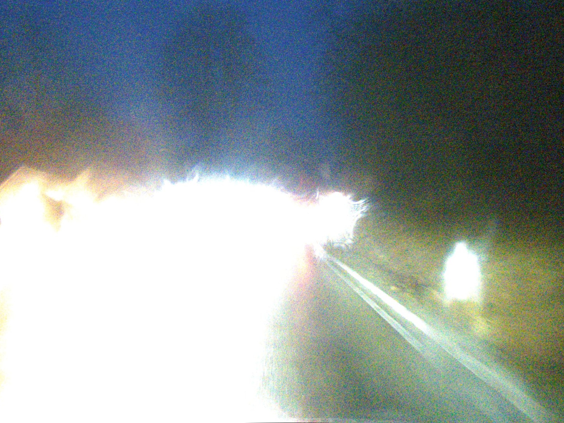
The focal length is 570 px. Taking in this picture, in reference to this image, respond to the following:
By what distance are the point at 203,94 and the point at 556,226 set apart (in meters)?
61.9

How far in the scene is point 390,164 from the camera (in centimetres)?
3280

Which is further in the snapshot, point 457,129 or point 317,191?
point 317,191

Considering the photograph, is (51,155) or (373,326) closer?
(373,326)

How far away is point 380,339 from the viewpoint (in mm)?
7028

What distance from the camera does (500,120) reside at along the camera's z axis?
16.4 meters

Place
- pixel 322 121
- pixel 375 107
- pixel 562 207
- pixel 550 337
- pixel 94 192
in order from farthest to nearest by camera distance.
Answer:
pixel 322 121
pixel 375 107
pixel 562 207
pixel 94 192
pixel 550 337

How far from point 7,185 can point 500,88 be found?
2868 cm

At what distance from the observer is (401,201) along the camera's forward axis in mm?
30133

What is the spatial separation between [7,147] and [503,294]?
31.3m

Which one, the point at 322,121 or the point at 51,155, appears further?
the point at 51,155

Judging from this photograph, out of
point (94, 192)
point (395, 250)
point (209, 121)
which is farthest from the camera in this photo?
point (209, 121)

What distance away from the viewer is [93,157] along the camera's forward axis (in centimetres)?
3589

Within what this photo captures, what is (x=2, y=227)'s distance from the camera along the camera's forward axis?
33.0 metres

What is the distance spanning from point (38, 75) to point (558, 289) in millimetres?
34165

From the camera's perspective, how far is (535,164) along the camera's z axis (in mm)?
14472

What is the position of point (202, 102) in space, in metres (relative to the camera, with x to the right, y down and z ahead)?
(-9.73, -12.70, 69.74)

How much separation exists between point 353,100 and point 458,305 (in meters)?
22.1

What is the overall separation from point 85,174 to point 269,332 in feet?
99.4

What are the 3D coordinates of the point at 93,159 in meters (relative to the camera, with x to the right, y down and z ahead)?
(-11.82, -3.14, 35.82)

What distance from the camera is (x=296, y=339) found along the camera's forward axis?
23.4 feet

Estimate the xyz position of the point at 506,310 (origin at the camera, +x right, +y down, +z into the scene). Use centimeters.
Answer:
(333, 139, 840)

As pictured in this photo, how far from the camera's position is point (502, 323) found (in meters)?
7.43
